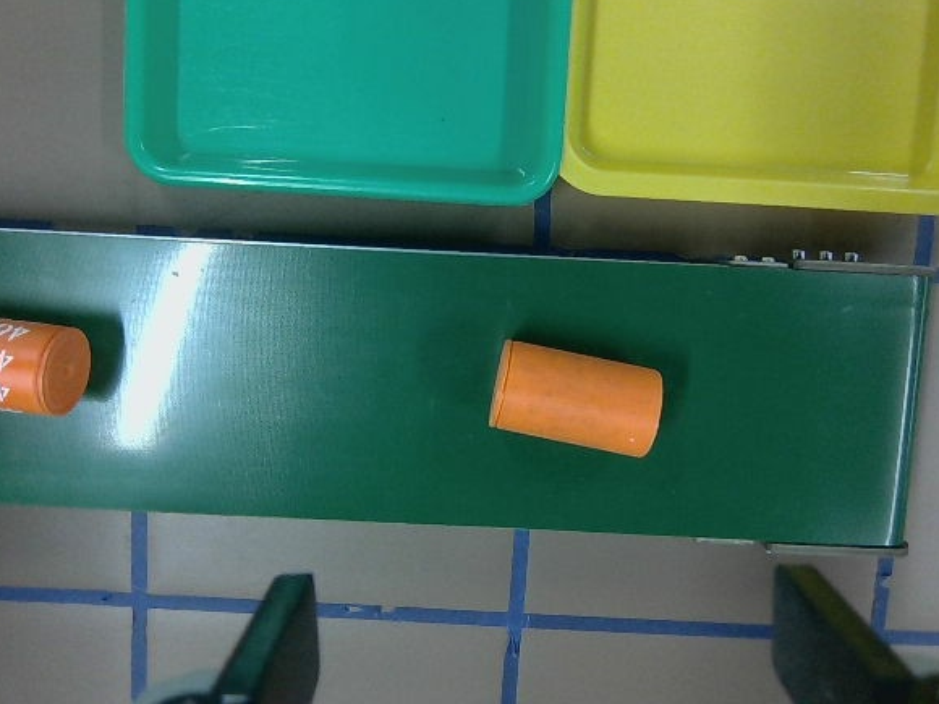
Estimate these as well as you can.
Question: Side offset from my fingertips to the plain orange cylinder at (554, 395)? No need to be exact.
Answer: Right: 2 centimeters.

Question: how far ahead of the gripper tips is the plain orange cylinder at (554, 395) along its axis
No need to be exact.
Answer: 22 centimeters.

